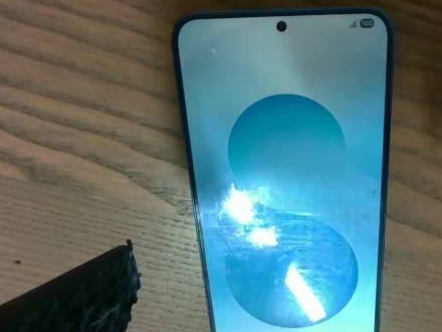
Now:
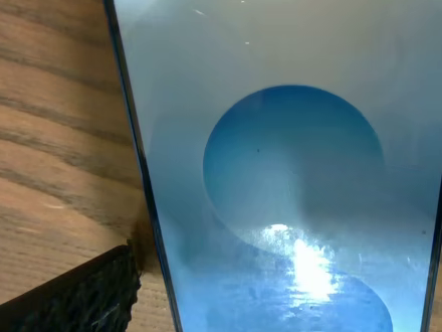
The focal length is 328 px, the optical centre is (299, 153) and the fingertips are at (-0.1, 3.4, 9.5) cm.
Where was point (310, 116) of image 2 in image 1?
[297, 114]
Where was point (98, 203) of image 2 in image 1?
[151, 177]
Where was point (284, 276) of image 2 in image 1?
[280, 226]
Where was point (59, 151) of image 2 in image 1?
[128, 140]
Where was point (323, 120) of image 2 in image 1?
[305, 117]
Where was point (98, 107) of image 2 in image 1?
[158, 109]
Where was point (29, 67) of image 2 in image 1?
[115, 84]
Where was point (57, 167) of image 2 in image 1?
[125, 151]
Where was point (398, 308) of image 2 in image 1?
[360, 250]
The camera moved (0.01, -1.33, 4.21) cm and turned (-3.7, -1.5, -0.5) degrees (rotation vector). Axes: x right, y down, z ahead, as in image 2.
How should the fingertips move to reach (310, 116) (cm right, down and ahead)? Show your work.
Match in image 1: (297, 114)
Lens distortion: small
Corrected for the turn = (297, 114) rotated by (3.7, 1.5, 0.5) degrees = (306, 92)
Parallax in y = 92 - 116 = -24 px
Pixels from centre = 92 - 153 = -61 px
Depth = (focal length * move down - pixels from centre * move ahead) / parallax = (328 * (-1.33) - (-61) * 4.21) / (-24) = (-436.24 - (-256.81)) / (-24) = -179.43 / (-24) = 7.5 cm
Right of the camera = (x - centre x) * depth / focal length = (310 - 299) * 7.5 / 328 = 0.3 cm
Down from the camera = (y - centre y) * depth / focal length = (116 - 153) * 7.5 / 328 = -0.8 cm
From the fingertips = (right, down, depth) - fingertips = (0.3, -0.8, 7.5) - (-0.1, 3.4, 9.5) = (0.4, -4.2, -2.0) cm
If I closed now, would that point be between the fingertips? no
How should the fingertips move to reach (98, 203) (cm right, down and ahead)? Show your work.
Match in image 1: (151, 177)
Lens distortion: small
Corrected for the turn = (151, 177) rotated by (3.7, 1.5, 0.5) degrees = (161, 154)
Parallax in x = 161 - 98 = 63 px
Pixels from centre = 161 - 299 = -138 px
Depth = (focal length * move right - pixels from centre * move ahead) / parallax = (328 * 0.01 - (-138) * 4.21) / 63 = (3.28 - (-580.98)) / 63 = 584.26 / 63 = 9.3 cm
Right of the camera = (x - centre x) * depth / focal length = (98 - 299) * 9.3 / 328 = -5.7 cm
Down from the camera = (y - centre y) * depth / focal length = (203 - 153) * 9.3 / 328 = 1.4 cm
From the fingertips = (right, down, depth) - fingertips = (-5.7, 1.4, 9.3) - (-0.1, 3.4, 9.5) = (-5.6, -2.0, -0.2) cm
If I closed now, would that point be between the fingertips? no
